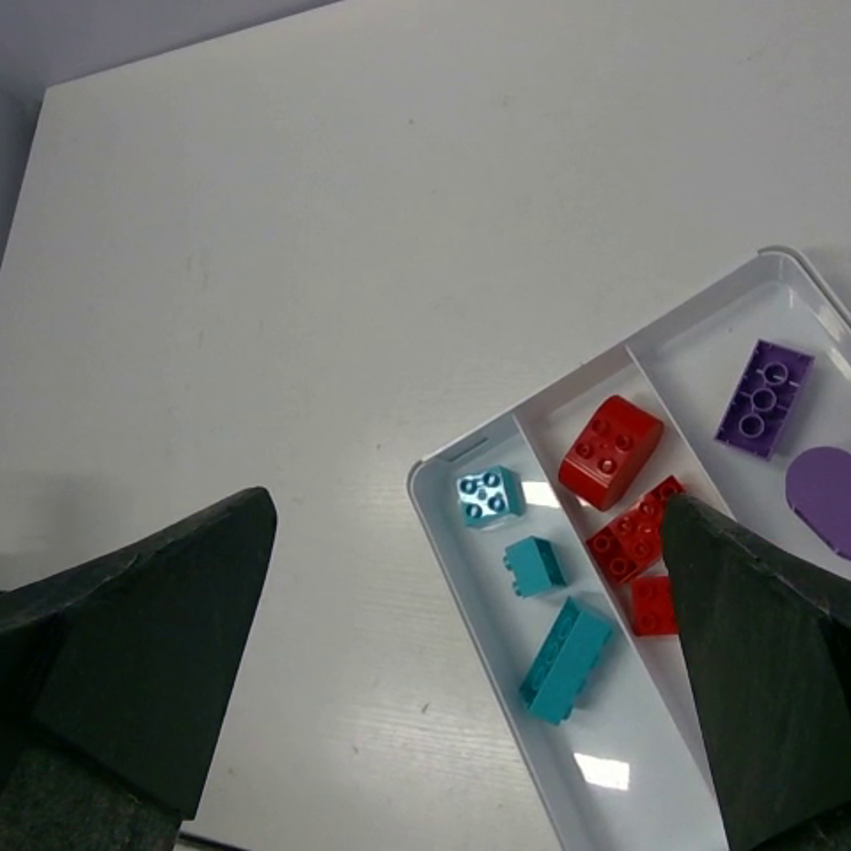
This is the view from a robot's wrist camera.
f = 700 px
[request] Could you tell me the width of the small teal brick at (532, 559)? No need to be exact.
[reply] 1 inch
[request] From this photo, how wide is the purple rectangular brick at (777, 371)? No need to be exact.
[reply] 1 inch
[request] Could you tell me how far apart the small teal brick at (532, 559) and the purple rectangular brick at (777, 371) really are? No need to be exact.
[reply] 7 inches
